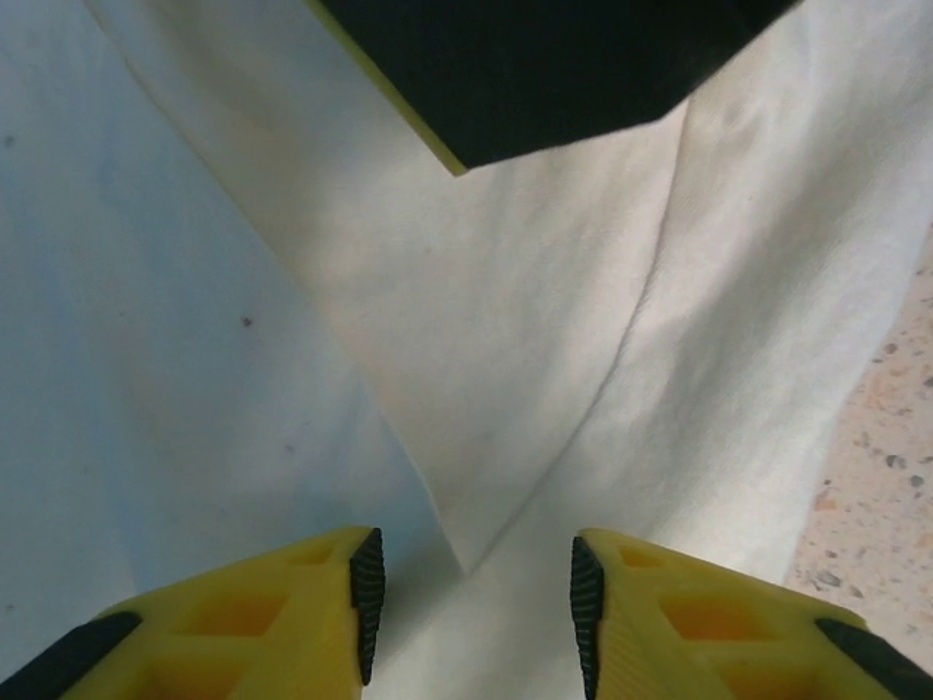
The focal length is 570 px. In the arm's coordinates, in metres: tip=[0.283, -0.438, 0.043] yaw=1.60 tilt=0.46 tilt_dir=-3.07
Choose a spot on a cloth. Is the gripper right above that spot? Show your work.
Cloth: pixel (475, 598)
Where the gripper would land: (477, 509)
Gap right in the picture ~ 0.000 m
Gap up in the picture ~ -0.019 m
Picture right, in the arm's axes = (cos(yaw), sin(yaw)) = (cos(1.60), sin(1.60)) = (-0.029, 1.000)
Picture up, in the arm's axes = (-sin(yaw), cos(yaw)) = (-1.000, -0.029)
Move = gap right * picture right + gap up * picture up = 0.000 * (-0.029, 1.000) + (-0.019) * (-1.000, -0.029) = (0.019, 0.001) m
New position = tip + move = (0.283, -0.438) + (0.019, 0.001) = (0.302, -0.437) m
Distance to move = sqrt(0.019**2 + 0.001**2) = 0.019 m
Lined up (within 0.02 m)? 0.019 < 0.02, so yes
